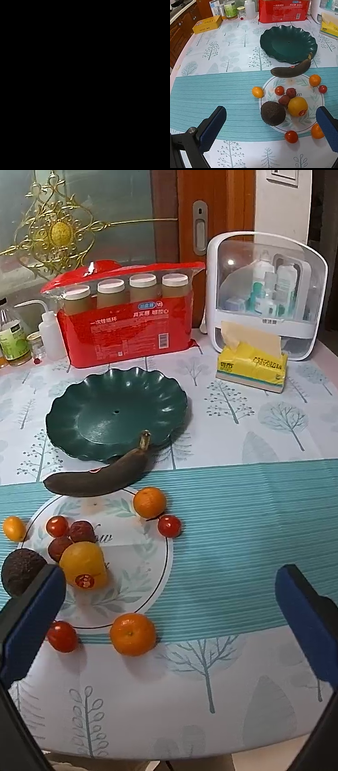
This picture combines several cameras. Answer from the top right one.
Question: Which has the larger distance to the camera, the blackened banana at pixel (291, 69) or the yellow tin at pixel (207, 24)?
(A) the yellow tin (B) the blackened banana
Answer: A

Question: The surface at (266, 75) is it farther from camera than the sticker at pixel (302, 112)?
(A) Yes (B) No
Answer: A

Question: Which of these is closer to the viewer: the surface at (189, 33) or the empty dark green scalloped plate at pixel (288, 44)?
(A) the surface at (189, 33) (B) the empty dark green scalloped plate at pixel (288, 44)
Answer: B

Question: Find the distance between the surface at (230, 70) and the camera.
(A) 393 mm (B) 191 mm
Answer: A

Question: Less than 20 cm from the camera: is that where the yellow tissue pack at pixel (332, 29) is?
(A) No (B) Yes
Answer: A

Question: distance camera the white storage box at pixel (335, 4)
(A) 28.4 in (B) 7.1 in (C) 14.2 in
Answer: C

